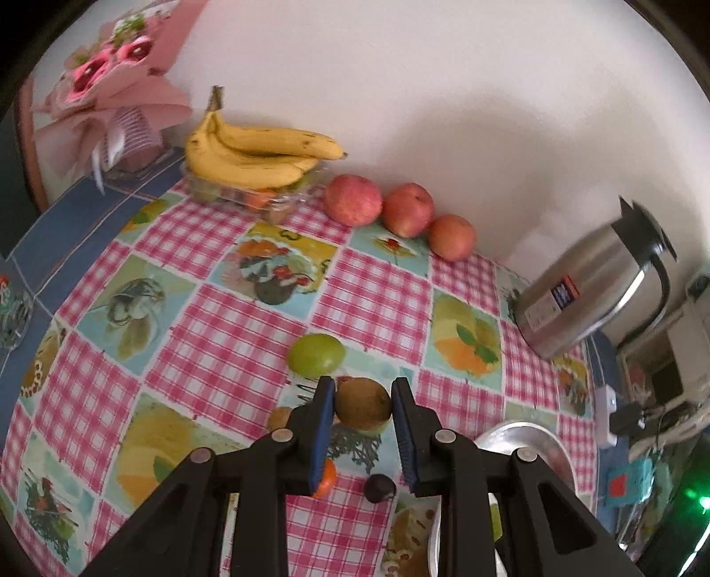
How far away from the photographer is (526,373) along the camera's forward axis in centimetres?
32.5

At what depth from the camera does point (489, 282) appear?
0.411 meters

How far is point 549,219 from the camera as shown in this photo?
357 millimetres

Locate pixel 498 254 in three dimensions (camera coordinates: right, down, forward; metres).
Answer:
(0.252, -0.105, 0.441)

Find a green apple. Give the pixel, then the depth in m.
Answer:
(316, 354), 0.223 m

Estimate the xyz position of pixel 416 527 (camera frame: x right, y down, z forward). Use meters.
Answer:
(0.052, 0.198, 0.190)

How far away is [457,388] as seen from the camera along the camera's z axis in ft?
0.932

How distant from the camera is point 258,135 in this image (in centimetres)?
28.0

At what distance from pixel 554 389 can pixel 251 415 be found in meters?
0.412

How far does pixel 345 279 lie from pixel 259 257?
0.104 metres

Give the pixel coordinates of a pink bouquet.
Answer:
[111,89]

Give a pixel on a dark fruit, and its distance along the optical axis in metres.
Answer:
(380, 487), 0.189 metres

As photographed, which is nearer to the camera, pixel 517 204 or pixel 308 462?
pixel 308 462

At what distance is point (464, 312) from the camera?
1.139 feet

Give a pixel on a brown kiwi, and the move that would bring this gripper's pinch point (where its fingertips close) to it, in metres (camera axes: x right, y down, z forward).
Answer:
(363, 403), offset (0.002, 0.005, -0.016)

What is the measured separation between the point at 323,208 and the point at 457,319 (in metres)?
0.248

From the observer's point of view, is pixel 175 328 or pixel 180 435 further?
pixel 175 328

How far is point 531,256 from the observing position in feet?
1.386

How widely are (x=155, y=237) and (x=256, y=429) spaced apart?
264 millimetres

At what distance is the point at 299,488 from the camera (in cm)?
6.4

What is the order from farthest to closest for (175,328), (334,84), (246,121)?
(246,121) → (334,84) → (175,328)
